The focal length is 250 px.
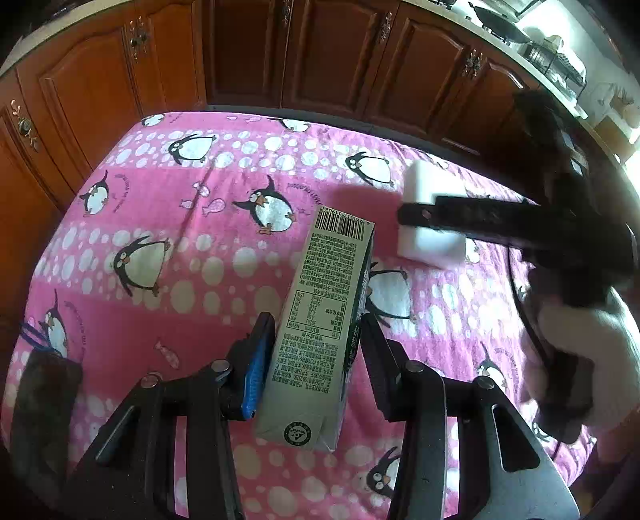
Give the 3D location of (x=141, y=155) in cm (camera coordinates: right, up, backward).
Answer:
(-19.6, 11.9, -20.5)

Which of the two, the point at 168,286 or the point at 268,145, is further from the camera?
the point at 268,145

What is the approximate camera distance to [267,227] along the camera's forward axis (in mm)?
192

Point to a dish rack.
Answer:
(556,60)

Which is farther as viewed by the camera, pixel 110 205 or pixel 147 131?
pixel 147 131

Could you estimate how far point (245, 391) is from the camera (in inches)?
2.71

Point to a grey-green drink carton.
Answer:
(320,320)

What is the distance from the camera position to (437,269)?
0.20 m

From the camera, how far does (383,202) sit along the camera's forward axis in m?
0.22

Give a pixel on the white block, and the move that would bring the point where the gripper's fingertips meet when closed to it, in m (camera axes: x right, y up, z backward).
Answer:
[432, 248], offset (0.091, 0.046, -0.049)

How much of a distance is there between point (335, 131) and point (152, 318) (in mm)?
268

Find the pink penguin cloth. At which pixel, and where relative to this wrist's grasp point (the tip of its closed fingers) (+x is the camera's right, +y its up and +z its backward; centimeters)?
(160,240), offset (-12.5, 5.2, -3.9)

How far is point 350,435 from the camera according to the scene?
133mm

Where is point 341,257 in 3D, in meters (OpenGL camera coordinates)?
(0.011, 0.002, -0.117)

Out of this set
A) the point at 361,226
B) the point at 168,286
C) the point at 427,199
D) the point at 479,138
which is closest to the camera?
the point at 361,226

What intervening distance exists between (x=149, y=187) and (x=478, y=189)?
0.39 metres

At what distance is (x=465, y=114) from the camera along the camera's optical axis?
36.00 inches

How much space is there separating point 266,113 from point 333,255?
1235mm

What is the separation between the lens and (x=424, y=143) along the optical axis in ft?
3.75

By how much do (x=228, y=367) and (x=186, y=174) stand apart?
0.652 ft

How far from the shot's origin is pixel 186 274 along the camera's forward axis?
163mm
